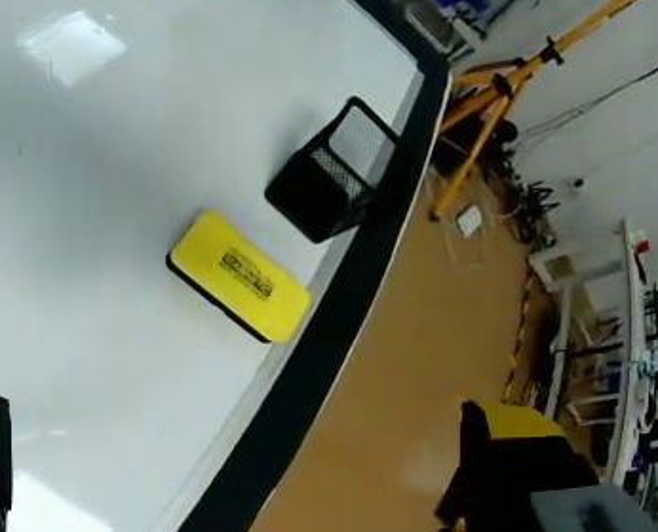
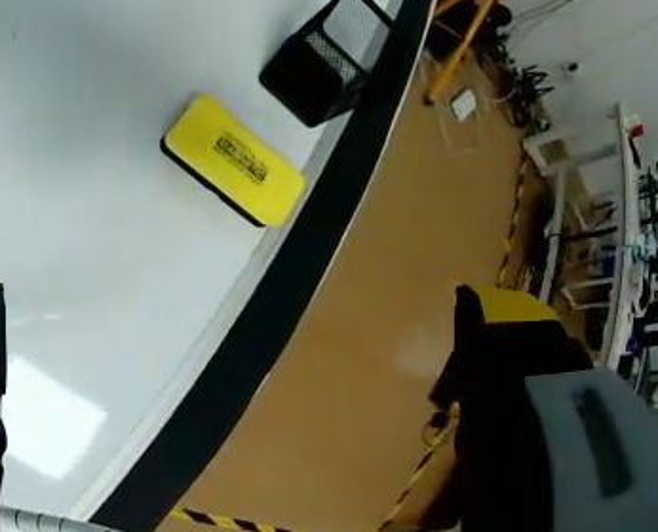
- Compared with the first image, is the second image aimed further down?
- Yes
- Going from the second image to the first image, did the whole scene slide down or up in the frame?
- Down
